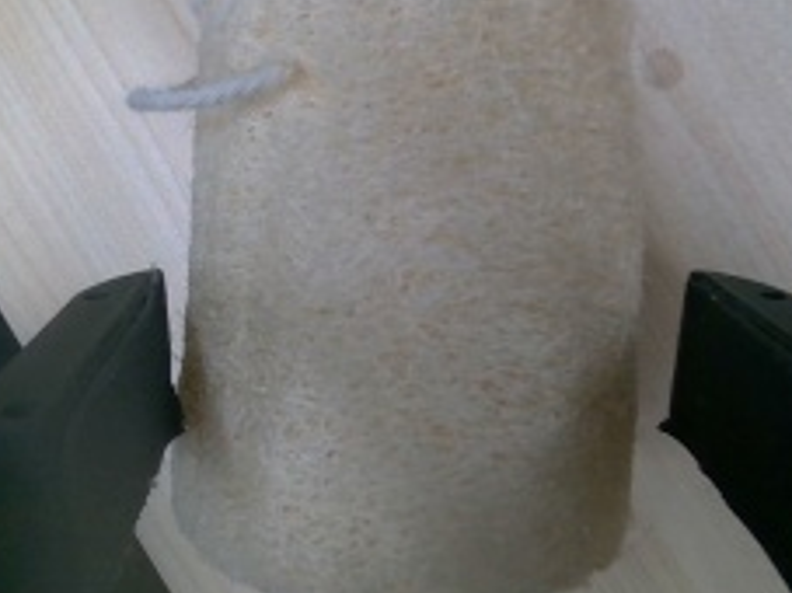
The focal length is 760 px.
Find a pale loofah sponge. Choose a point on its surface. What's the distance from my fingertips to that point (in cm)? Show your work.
Where the fingertips would meet: at (414, 315), depth ≈ 11.2 cm
Pale loofah sponge: at (402, 448), depth ≈ 7.2 cm
Ahead = object depth - fingertip depth = 7.2 - 11.2 = -4.0 cm
Right of the fingertips ≈ -0.4 cm
Down from the fingertips ≈ 1.0 cm
Total distance = √(ahead² + right² + down²) = √((-4.0)² + (-0.4)² + 1.0²) = 4.1 cm
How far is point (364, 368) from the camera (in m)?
0.071
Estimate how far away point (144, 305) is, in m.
0.087
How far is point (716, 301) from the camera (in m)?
0.089
